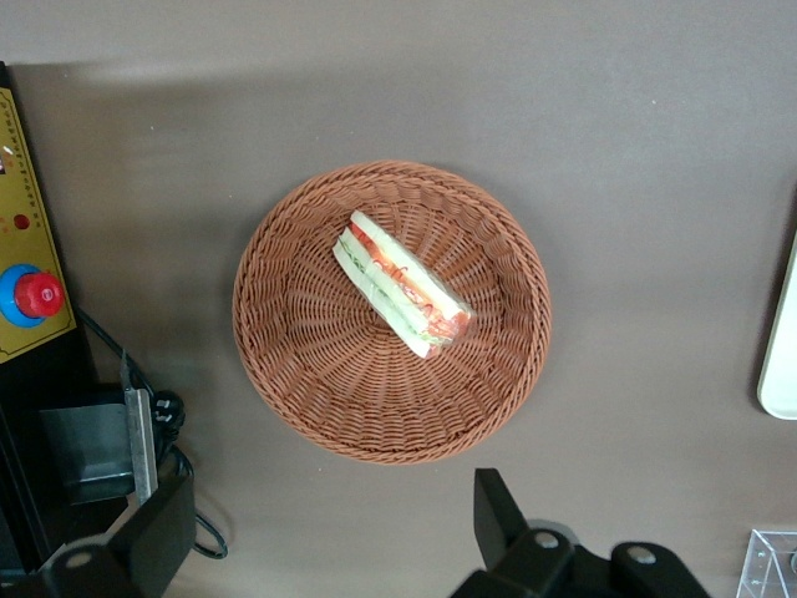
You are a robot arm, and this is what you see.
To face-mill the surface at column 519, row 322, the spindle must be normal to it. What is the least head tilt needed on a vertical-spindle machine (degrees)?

62 deg

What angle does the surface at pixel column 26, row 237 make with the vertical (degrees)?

2 deg

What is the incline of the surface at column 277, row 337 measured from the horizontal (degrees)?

57 deg

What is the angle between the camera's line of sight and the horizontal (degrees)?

73 deg

